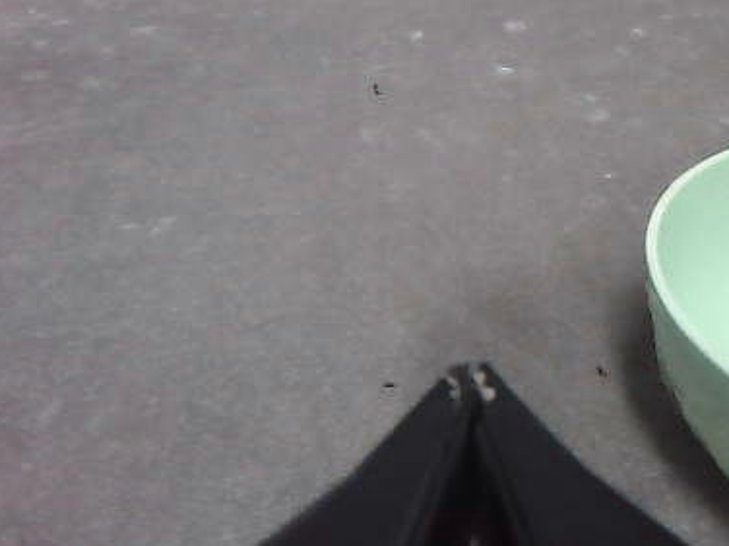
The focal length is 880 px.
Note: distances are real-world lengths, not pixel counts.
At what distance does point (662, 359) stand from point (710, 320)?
41 mm

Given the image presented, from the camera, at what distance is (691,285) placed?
0.26m

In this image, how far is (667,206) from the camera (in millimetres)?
243

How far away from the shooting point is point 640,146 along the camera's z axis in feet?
1.41

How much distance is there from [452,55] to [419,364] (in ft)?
0.95

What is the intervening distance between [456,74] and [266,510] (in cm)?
32.6

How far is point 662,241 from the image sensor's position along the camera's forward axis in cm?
23.7

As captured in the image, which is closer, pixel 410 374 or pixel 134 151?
pixel 410 374

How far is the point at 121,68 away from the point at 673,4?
372 millimetres

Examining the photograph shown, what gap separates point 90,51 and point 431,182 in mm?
304

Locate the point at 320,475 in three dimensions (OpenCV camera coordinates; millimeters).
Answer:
(-13, 63, 281)

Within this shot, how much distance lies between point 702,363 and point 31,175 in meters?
0.37

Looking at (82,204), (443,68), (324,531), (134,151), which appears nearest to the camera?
(324,531)

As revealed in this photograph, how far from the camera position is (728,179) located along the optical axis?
0.868ft

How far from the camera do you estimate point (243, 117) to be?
500 mm

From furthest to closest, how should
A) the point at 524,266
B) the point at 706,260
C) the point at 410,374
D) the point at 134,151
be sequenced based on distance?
the point at 134,151 > the point at 524,266 > the point at 410,374 > the point at 706,260

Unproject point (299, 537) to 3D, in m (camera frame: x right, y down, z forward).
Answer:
(-0.006, 0.025, 0.086)

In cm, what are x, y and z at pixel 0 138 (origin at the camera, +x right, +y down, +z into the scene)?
(-19.7, -7.5, 50.7)

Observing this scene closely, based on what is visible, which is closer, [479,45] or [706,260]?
[706,260]

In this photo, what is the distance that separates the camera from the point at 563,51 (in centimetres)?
53.7

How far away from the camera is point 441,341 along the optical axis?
32.5cm

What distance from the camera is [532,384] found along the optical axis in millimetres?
301

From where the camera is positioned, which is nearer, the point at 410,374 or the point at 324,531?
the point at 324,531
